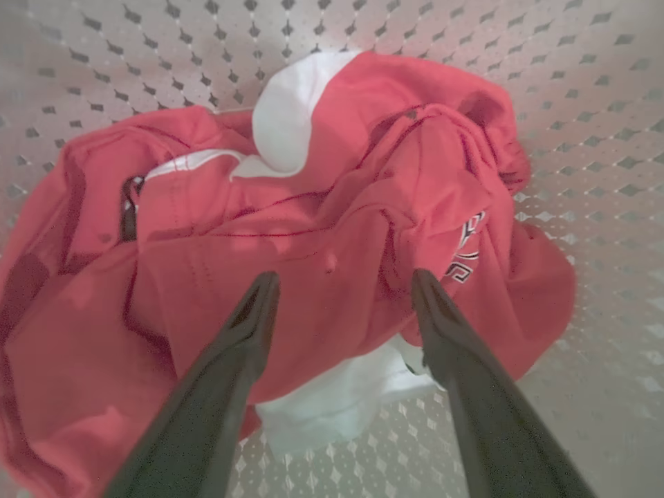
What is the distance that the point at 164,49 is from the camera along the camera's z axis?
12.4 cm

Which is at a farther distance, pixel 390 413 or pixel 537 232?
pixel 390 413

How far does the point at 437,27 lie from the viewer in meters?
0.120

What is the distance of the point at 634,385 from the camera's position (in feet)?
0.465

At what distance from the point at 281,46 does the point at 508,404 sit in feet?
0.464

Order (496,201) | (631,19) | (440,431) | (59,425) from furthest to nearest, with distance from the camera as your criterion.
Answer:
(440,431) > (496,201) > (59,425) > (631,19)

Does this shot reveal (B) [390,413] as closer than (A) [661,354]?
No

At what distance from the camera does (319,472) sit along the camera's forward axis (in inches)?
7.62

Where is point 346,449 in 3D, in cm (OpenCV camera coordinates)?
(0.9, 11.9, 20.3)

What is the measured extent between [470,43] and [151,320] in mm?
170

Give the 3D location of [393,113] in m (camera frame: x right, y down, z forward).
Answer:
(0.029, -0.065, 0.160)

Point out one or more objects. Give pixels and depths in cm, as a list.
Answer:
- clothes (328, 208): 15.1 cm

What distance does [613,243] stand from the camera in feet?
0.480

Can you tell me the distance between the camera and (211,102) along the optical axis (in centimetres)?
16.2

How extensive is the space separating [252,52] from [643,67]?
0.145 m

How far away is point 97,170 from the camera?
0.156 meters

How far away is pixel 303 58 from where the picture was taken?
143mm

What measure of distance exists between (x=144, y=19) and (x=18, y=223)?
103mm
